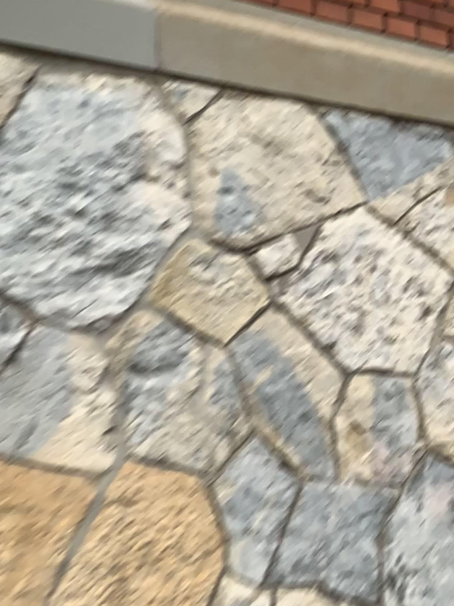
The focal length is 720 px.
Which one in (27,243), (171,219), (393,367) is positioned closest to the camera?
(27,243)

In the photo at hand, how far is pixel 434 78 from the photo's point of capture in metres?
2.15

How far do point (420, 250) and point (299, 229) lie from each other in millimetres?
411

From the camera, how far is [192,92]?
5.83 ft

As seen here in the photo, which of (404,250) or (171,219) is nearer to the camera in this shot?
(171,219)

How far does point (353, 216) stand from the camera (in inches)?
77.3

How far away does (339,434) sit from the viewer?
1.87 metres

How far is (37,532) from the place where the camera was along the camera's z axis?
150 cm

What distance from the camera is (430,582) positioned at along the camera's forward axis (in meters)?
1.94

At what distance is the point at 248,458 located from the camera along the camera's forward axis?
5.73 ft

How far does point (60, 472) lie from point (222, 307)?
1.73 ft

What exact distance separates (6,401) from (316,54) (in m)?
1.23

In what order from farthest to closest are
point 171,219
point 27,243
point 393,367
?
point 393,367, point 171,219, point 27,243

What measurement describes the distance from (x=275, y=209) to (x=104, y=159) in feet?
1.52

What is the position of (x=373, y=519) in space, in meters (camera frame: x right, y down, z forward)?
(0.38, 0.55, 1.89)

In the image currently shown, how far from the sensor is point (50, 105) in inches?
63.5

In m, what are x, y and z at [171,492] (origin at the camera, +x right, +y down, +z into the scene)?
(-0.12, 0.42, 1.65)

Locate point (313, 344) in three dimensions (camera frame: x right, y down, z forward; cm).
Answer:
(22, 11, 186)

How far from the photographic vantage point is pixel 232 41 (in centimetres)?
185

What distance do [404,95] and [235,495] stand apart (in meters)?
1.23

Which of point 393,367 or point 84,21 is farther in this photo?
point 393,367

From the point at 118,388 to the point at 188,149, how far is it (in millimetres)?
604
